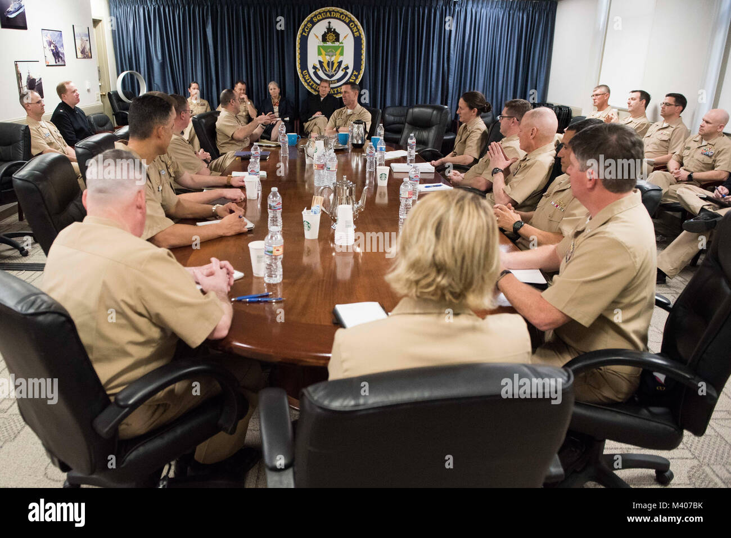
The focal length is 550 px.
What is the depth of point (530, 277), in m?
2.018
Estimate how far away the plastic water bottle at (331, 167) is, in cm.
359.2
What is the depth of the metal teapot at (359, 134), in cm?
496.9
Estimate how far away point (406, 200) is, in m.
2.635
